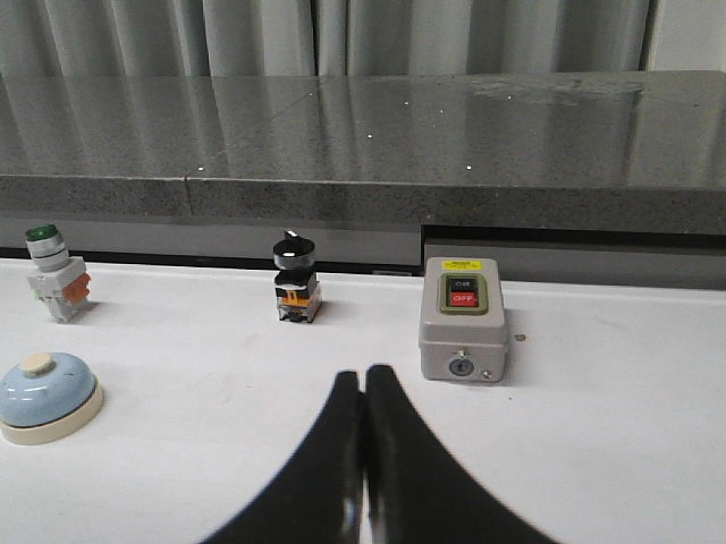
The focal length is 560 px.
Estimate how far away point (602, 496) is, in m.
0.305
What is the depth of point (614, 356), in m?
0.415
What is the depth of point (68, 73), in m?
1.159
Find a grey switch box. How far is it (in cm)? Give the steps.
Location: (462, 333)
Edge pixels: (421, 318), (505, 321)
Size in the image = sqrt((505 - 421)^2 + (321 - 318)^2) = 84 px
Actual size ≈ 5.5 cm
Distance = focal length * actual size / size in the image = 560 * 5.5 / 84 = 36.7 cm
